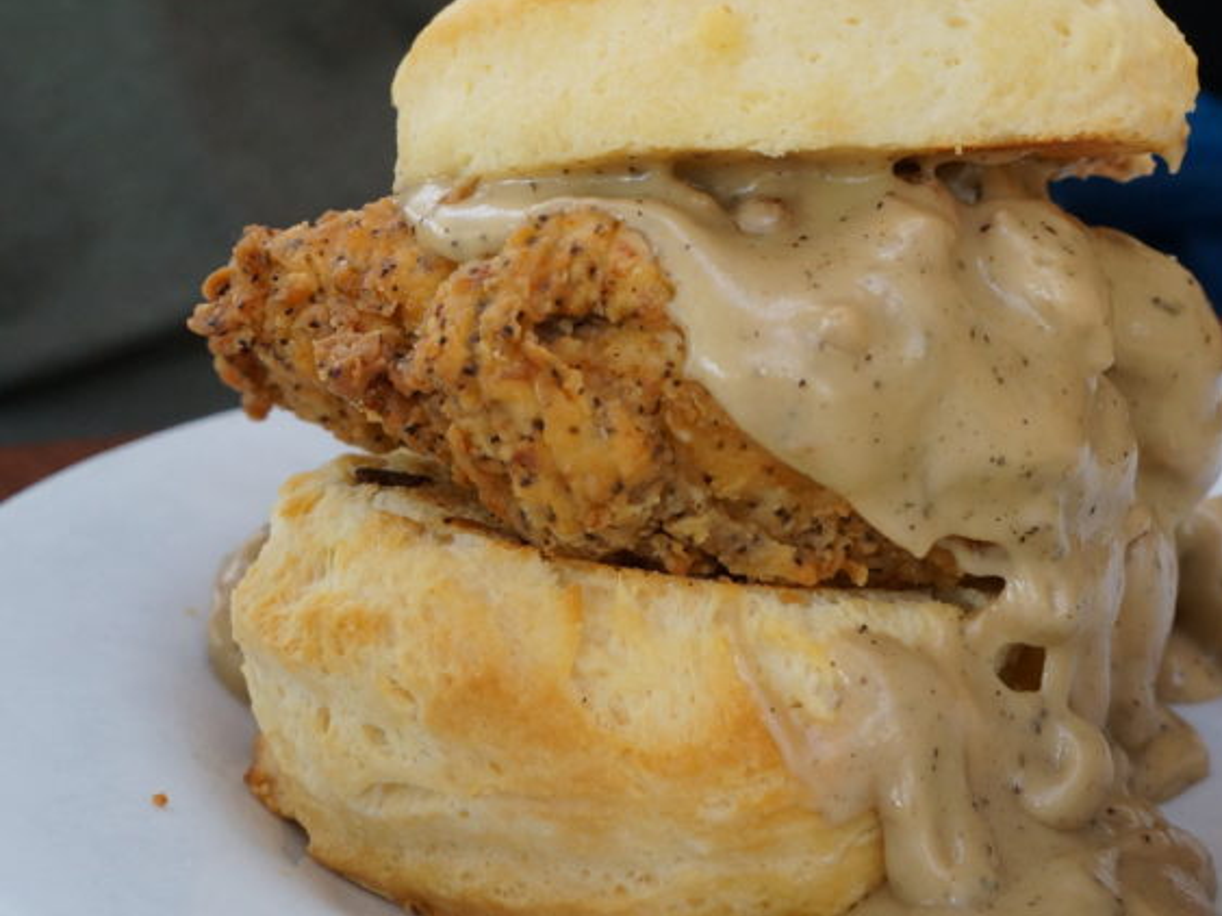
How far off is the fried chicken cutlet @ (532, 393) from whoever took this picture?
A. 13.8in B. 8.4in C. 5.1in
A
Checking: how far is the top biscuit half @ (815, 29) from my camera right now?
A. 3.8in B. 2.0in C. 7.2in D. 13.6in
D
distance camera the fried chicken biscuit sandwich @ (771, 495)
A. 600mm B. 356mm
B
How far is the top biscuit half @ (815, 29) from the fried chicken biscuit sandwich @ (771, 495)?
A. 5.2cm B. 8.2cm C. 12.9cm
A
